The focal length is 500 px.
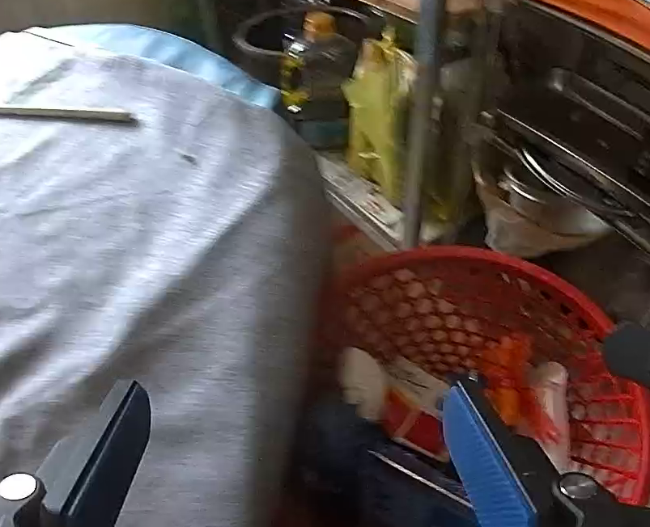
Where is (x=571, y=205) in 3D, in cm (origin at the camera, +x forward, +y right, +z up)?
(58.0, 31.8, 7.3)

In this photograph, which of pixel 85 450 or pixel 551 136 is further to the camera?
pixel 551 136

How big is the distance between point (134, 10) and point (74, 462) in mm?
1651

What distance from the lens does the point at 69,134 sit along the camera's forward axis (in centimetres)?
35.3

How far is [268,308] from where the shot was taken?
9.30 inches

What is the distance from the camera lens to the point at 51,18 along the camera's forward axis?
48.36 inches

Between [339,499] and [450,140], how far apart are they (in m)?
0.539

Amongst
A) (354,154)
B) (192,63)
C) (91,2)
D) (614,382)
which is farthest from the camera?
(91,2)

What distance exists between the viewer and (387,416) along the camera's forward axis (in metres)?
0.317

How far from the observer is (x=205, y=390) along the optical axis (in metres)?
0.209

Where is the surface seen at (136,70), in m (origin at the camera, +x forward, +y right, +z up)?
(0.378, -0.158, 0.164)

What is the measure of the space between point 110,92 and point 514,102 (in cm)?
47.1

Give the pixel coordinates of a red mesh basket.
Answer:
(464, 255)

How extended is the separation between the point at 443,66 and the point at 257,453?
500mm

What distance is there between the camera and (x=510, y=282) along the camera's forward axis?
32.7cm

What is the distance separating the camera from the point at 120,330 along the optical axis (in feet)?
0.743

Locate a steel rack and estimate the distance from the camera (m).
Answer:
(616, 67), 0.722 m

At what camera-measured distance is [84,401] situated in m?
0.204

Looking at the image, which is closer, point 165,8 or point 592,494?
point 592,494
